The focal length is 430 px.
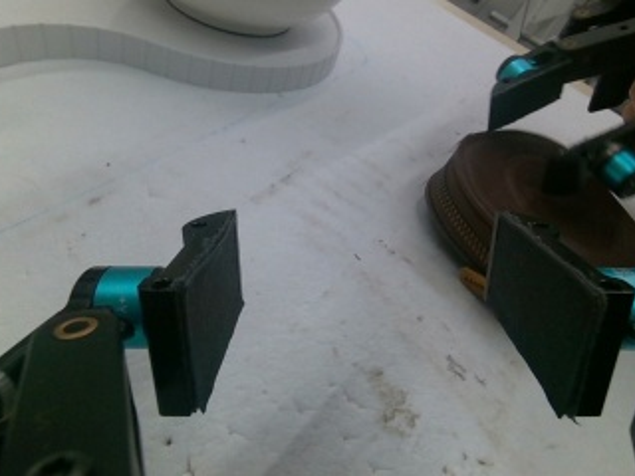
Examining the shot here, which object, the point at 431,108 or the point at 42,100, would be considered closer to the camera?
the point at 42,100

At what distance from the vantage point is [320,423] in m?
0.123

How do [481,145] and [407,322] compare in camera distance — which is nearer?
[407,322]

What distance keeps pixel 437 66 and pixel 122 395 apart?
33.6 centimetres

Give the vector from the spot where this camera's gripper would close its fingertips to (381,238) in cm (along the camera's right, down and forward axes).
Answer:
(1.5, -0.7, 6.9)

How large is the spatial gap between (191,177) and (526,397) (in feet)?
0.491

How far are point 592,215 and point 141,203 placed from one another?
7.43 inches

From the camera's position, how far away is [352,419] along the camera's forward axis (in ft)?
0.417

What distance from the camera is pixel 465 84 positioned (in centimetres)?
32.4

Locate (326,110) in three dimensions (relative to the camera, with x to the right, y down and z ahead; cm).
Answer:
(0.5, -7.0, 23.5)

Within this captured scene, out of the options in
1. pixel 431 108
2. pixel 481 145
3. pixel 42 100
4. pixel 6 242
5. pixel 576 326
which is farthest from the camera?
pixel 431 108

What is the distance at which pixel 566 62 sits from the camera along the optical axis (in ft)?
0.641

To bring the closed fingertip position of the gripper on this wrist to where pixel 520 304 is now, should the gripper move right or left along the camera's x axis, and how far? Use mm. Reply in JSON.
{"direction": "right", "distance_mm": 31}

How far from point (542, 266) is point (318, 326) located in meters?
0.079

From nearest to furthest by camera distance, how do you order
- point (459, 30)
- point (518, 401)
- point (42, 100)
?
point (518, 401)
point (42, 100)
point (459, 30)

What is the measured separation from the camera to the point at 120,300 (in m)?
0.077

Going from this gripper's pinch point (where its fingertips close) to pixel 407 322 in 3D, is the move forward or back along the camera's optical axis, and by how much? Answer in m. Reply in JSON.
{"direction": "forward", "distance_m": 0.044}

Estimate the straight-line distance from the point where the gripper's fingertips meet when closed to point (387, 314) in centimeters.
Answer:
5.0

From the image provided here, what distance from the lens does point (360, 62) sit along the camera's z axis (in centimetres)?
28.9

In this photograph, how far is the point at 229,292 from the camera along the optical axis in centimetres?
9.4

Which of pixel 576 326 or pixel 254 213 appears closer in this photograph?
pixel 576 326

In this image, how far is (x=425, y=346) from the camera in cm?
15.3

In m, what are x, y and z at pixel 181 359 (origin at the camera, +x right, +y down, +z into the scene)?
(-0.023, 0.021, 0.073)

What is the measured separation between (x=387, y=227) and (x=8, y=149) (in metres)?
0.145

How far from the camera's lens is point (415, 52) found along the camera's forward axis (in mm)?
334

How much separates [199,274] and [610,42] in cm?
21.5

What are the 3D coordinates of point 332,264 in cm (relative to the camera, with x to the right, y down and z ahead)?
(0.6, 1.0, 16.4)
